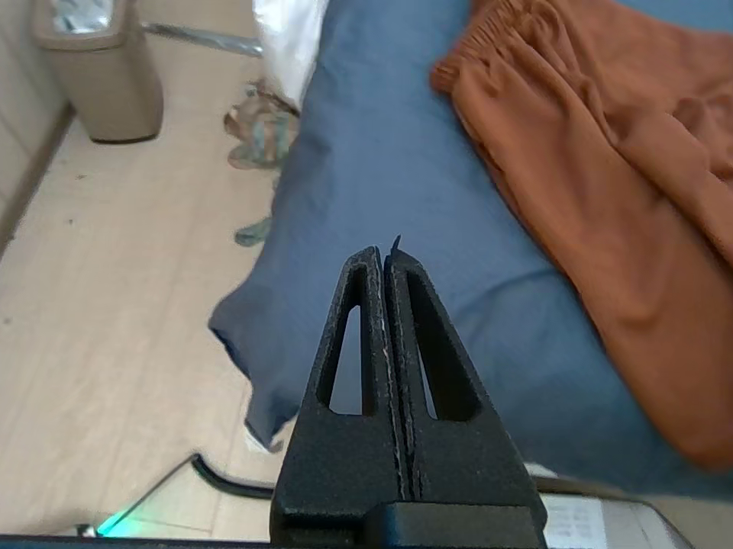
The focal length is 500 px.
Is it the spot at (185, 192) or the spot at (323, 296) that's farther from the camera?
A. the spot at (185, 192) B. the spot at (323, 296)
A
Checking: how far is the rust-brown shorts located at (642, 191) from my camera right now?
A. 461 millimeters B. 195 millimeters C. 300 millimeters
A
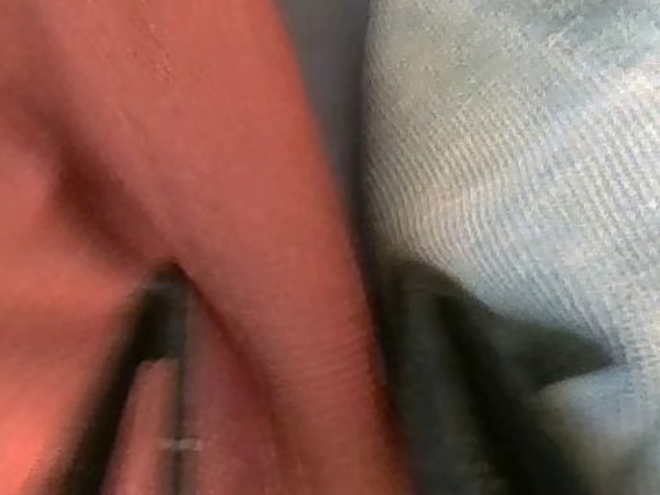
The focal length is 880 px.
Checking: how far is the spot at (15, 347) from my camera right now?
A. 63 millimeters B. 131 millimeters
B
